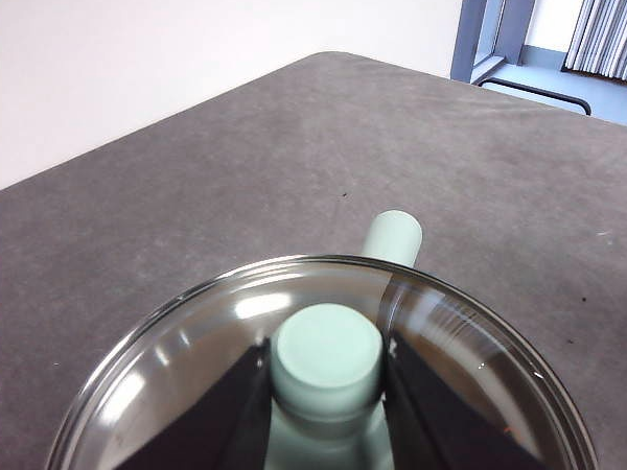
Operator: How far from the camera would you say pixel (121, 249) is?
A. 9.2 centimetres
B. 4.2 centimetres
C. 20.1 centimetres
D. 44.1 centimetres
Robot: D
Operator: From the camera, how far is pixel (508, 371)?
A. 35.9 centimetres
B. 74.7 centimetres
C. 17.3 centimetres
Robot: C
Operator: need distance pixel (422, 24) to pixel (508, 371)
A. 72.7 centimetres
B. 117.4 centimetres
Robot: B
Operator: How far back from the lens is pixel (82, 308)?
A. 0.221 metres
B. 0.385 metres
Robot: B
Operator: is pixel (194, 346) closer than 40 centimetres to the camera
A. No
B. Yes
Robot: B
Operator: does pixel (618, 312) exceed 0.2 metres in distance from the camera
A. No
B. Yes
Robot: B
